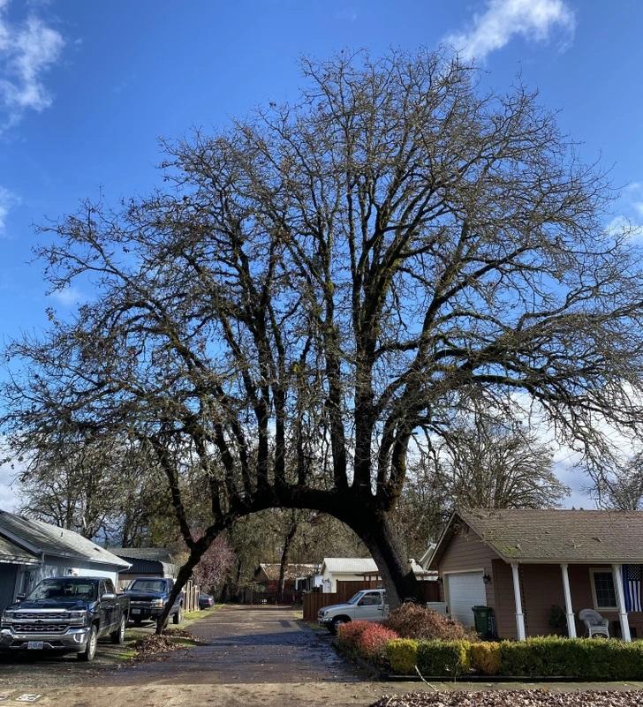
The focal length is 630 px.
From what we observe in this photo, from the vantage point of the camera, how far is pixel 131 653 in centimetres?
1812

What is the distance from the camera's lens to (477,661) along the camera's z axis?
44.3 feet

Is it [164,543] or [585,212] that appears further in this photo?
[164,543]

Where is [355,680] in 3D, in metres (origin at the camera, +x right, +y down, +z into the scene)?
(0.72, 6.96, 13.41)

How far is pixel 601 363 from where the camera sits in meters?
13.4

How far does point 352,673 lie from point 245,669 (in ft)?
8.58

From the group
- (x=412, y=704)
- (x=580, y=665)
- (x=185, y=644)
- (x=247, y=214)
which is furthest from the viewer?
(x=185, y=644)

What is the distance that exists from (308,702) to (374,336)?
816cm

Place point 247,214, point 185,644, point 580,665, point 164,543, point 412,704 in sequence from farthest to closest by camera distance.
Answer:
point 164,543 → point 185,644 → point 247,214 → point 580,665 → point 412,704

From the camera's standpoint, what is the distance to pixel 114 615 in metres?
19.2

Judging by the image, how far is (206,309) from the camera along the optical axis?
16.0 m

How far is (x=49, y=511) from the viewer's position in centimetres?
5353

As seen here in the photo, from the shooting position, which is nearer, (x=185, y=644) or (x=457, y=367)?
(x=457, y=367)

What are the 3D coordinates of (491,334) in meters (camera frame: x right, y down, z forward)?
(3.85, -0.42, 14.27)

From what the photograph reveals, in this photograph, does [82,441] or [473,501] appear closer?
[82,441]

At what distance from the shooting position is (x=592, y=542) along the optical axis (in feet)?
70.4

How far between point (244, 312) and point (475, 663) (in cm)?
996

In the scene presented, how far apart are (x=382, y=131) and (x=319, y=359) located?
6.19 m

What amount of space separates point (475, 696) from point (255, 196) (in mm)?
11954

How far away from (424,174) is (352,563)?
124ft

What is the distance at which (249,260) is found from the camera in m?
17.3

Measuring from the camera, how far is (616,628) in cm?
2109

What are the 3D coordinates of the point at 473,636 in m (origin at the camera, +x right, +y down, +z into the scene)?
(3.67, 6.83, 15.16)
